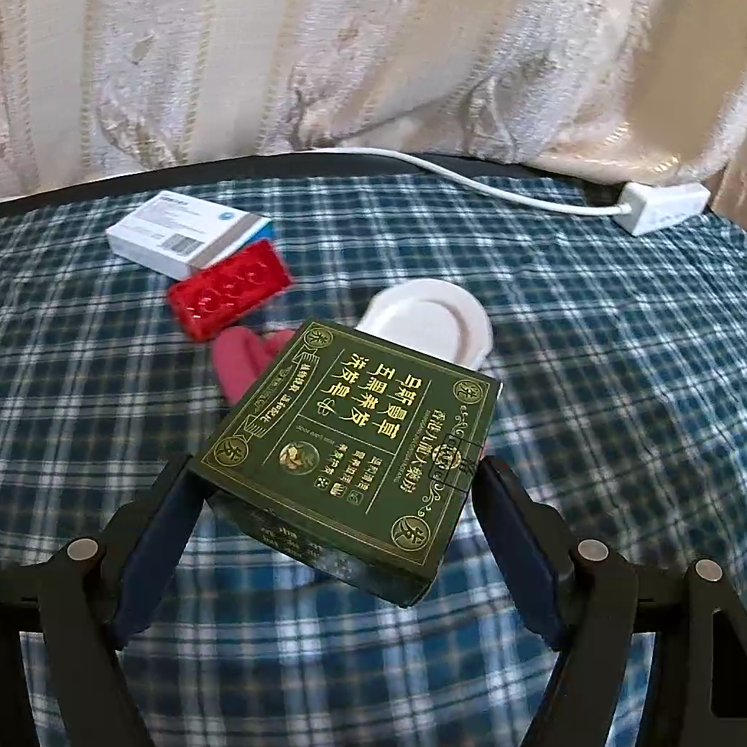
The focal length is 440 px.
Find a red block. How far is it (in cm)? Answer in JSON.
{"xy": [217, 297], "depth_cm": 22.5}
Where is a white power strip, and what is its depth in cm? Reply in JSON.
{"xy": [651, 209], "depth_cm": 32.4}
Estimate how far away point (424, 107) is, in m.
0.34
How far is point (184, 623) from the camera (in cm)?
13.5
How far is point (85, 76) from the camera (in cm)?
27.3
